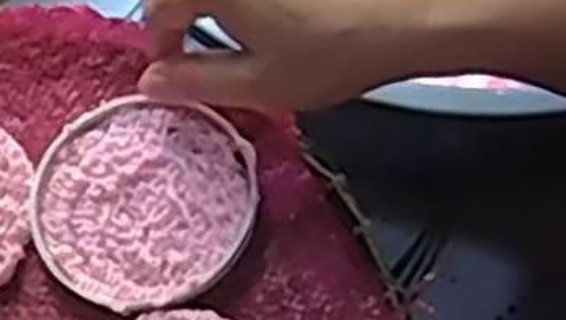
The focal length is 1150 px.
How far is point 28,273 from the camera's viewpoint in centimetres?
44.6

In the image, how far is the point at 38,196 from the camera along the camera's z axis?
453mm

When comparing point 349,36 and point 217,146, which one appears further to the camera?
point 217,146

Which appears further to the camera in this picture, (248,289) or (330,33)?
(248,289)

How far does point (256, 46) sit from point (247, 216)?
0.247 ft

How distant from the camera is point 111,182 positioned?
45.3 centimetres

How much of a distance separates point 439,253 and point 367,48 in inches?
11.25

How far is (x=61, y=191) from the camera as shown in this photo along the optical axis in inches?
17.87

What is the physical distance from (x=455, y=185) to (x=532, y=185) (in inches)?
1.64

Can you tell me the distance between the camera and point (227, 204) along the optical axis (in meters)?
0.447

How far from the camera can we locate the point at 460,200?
654 mm

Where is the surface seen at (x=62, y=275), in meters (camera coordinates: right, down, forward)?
(-0.085, 0.044, 0.442)

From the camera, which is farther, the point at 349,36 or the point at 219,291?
the point at 219,291

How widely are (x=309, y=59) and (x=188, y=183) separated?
81 millimetres

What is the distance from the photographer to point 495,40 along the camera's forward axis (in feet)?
1.290

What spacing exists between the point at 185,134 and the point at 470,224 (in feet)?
0.811

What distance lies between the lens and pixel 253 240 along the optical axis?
17.65 inches

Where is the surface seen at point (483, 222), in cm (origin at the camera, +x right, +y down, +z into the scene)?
(11.2, 3.5, 65.5)

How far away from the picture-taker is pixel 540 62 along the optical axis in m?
0.401

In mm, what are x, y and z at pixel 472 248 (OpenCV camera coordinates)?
(106, 50, 657)

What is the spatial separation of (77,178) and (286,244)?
8.7 cm
